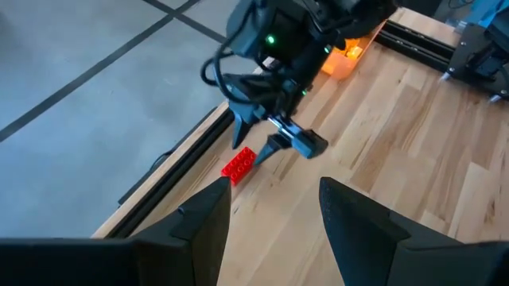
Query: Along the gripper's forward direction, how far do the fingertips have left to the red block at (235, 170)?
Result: The red block at (235, 170) is 11.3 inches ahead.
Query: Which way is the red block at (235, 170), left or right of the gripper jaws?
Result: Hmm, left.
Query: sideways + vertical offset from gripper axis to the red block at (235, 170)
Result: Move 1.8 inches left and 5.0 inches down.
